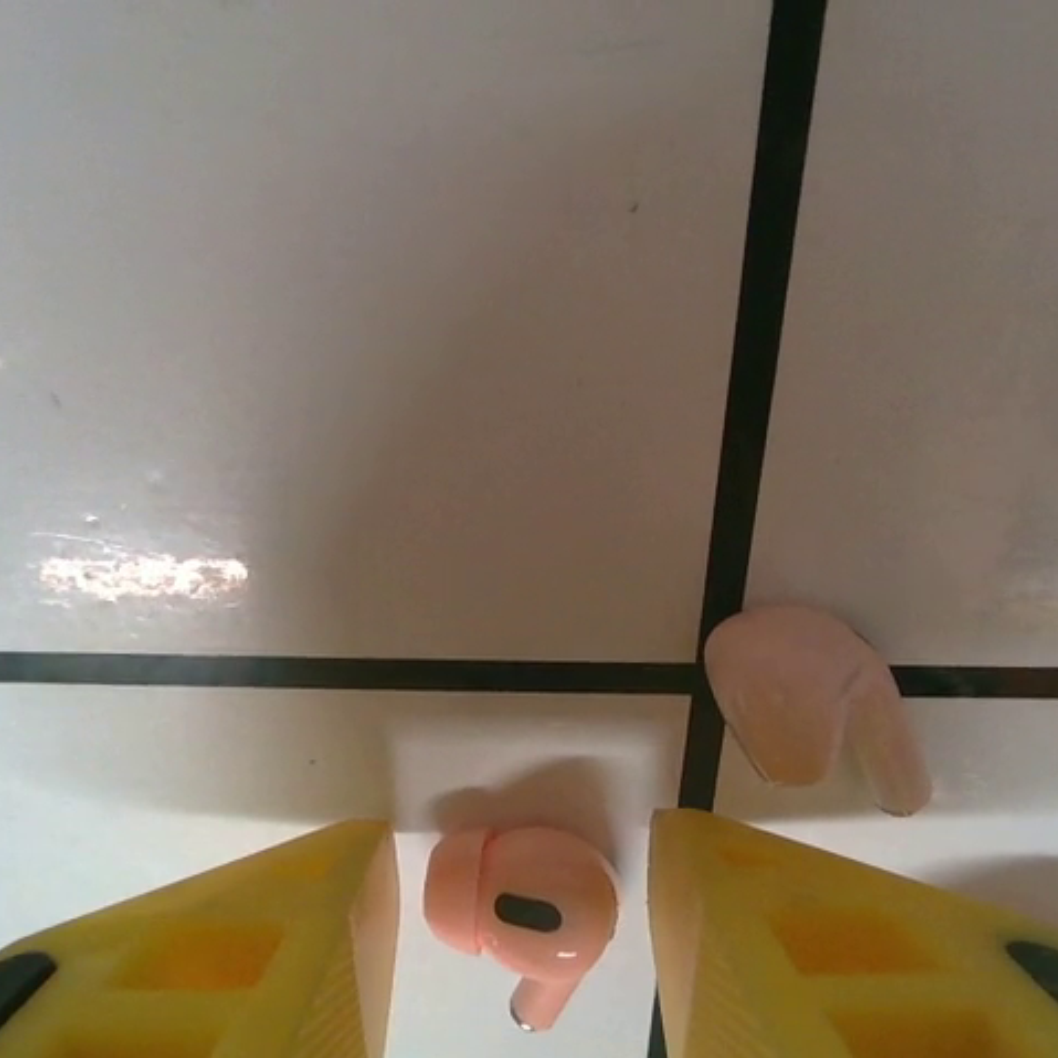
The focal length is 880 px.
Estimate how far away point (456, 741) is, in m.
0.094
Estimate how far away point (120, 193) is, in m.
0.070
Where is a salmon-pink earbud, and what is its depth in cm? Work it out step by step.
Pixel: (524, 895)
Endpoints: (462, 834), (588, 970)
Size in the image = sqrt((588 - 462)^2 + (970 - 834)^2) = 185 px
Actual size ≈ 2.0 cm
Distance from the camera = focal length * actual size / size in the image = 880 * 2.0 / 185 = 9.5 cm
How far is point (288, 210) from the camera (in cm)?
7.0
